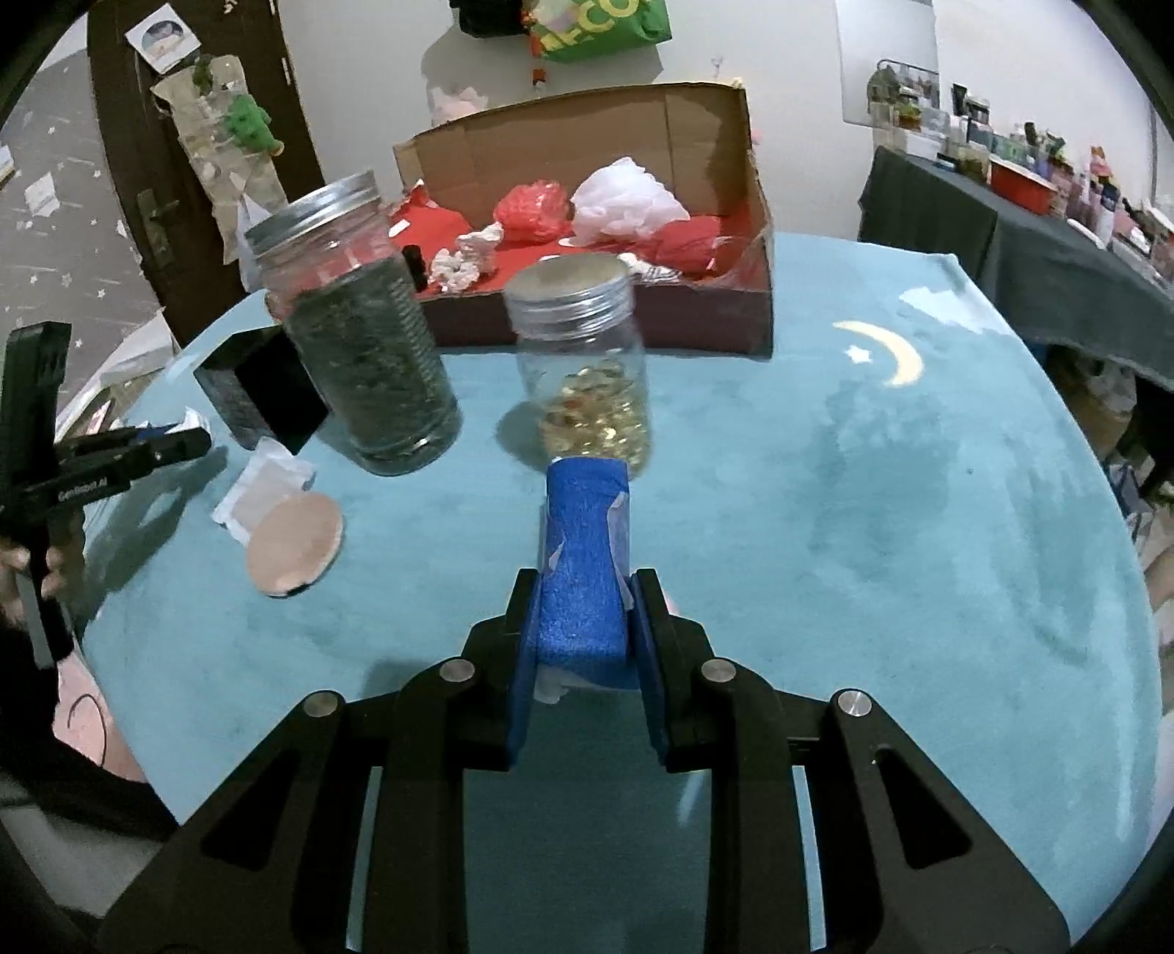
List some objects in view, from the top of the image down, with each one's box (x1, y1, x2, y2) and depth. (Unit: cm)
1. cardboard box: [395, 83, 773, 356], 32.5 cm
2. white plastic bag: [572, 157, 690, 243], 30.6 cm
3. glass jar: [247, 172, 461, 475], 13.1 cm
4. red plastic bag: [494, 181, 569, 244], 34.6 cm
5. white plastic bag: [236, 194, 271, 294], 91.9 cm
6. red plastic bag: [633, 216, 728, 276], 26.2 cm
7. crumpled white paper: [456, 222, 504, 276], 29.0 cm
8. crumpled white paper: [429, 249, 481, 294], 31.1 cm
9. glass jar: [504, 253, 650, 472], 13.3 cm
10. black box: [194, 326, 328, 454], 18.9 cm
11. crumpled white paper: [212, 437, 315, 545], 19.9 cm
12. beige round disc: [247, 492, 343, 597], 16.0 cm

